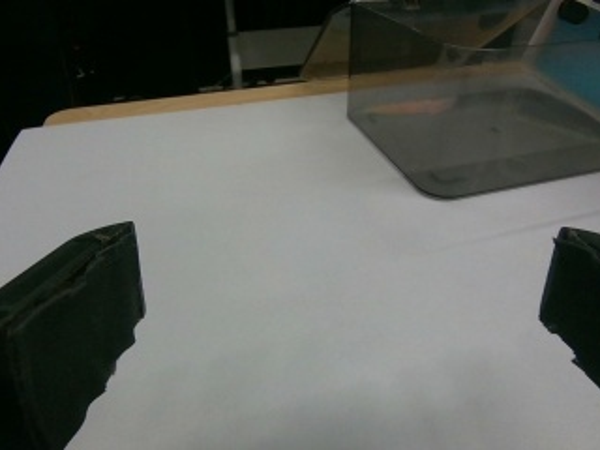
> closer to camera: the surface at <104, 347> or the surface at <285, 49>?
The surface at <104, 347>
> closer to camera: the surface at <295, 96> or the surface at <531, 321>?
The surface at <531, 321>
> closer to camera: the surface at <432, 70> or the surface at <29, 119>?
The surface at <432, 70>
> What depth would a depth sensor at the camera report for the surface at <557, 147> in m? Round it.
Approx. 0.27 m
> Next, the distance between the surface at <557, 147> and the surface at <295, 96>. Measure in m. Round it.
Approx. 0.27 m
